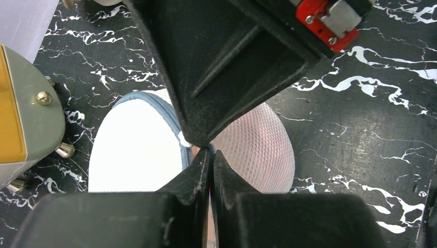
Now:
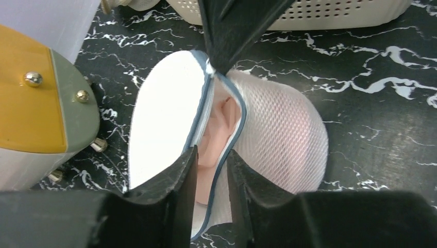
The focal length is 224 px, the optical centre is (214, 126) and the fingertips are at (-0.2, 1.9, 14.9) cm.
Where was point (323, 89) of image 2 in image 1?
[295, 88]
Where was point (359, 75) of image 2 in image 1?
[328, 73]
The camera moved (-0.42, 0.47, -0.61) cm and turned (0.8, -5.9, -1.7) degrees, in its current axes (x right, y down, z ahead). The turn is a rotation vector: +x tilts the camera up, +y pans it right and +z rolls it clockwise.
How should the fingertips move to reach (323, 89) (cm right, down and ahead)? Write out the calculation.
In image 1: (295, 88)
Lens distortion: small
Without the rotation = (295, 88) rotated by (-0.8, 5.9, 1.7) degrees = (323, 92)
Parallax in y = 92 - 89 = 3 px, too small to triangulate
Depth ≈ 29.0 cm
Right of the camera ≈ 14.3 cm
Down from the camera ≈ -4.8 cm
From the fingertips = (right, down, depth) - fingertips = (14.3, -4.8, 29.0) - (-0.2, 1.9, 14.9) = (14.5, -6.7, 14.1) cm
Is that point where the fingertips would close? no
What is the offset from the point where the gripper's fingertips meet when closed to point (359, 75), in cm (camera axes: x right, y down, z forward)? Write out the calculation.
In image 1: (328, 73)
Lens distortion: small
Without the rotation = (328, 73) rotated by (-0.8, 5.9, 1.7) degrees = (360, 77)
Parallax in y = 77 - 75 = 2 px, too small to triangulate
Depth ≈ 27.6 cm
Right of the camera ≈ 18.2 cm
Down from the camera ≈ -6.4 cm
From the fingertips = (right, down, depth) - fingertips = (18.2, -6.4, 27.6) - (-0.2, 1.9, 14.9) = (18.4, -8.3, 12.7) cm
Is that point where the fingertips would close? no
